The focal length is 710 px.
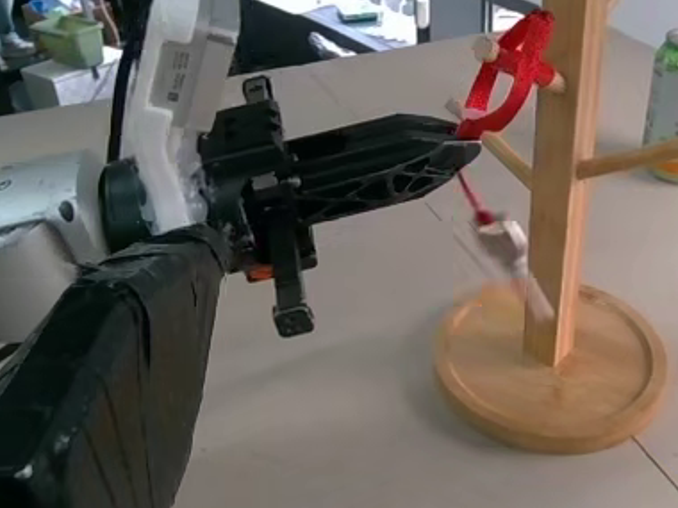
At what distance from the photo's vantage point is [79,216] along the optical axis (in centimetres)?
24.9

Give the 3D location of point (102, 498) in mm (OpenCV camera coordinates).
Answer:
(-21, 22, 67)

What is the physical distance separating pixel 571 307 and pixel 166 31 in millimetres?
243

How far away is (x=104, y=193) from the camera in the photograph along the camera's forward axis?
0.866 ft

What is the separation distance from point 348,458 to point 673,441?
16.0 centimetres

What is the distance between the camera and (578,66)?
271 millimetres

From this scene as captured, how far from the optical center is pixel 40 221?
0.814 ft

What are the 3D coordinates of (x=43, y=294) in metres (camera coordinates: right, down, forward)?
(-0.104, 0.014, 0.257)

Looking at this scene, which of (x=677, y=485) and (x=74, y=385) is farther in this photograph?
(x=677, y=485)

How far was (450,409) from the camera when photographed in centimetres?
37.6

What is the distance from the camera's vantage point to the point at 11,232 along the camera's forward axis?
0.246 meters

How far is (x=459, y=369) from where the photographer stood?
380 mm

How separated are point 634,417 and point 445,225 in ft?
0.686

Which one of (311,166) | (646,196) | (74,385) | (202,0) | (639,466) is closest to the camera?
(74,385)

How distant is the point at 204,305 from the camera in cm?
9.6
